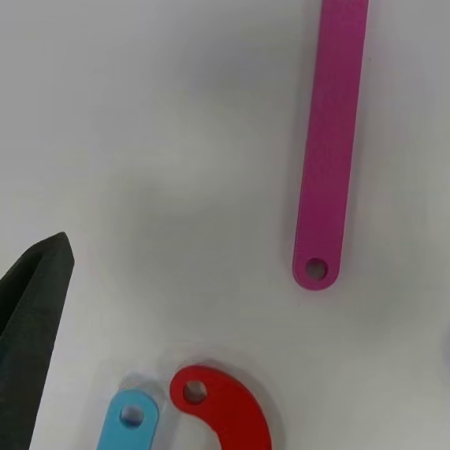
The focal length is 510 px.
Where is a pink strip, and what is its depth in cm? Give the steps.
Pixel: (325, 210)
Edges: (307, 135), (353, 141)
Apparent span = sqrt((353 - 307)^2 + (141 - 135)^2) = 46 px
Physical span ≈ 1.9 cm
Depth = focal length * physical span / apparent span = 510 * 1.9 / 46 = 21.1 cm
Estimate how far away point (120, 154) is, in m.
0.219
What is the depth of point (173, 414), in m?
0.211
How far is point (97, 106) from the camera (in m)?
0.220
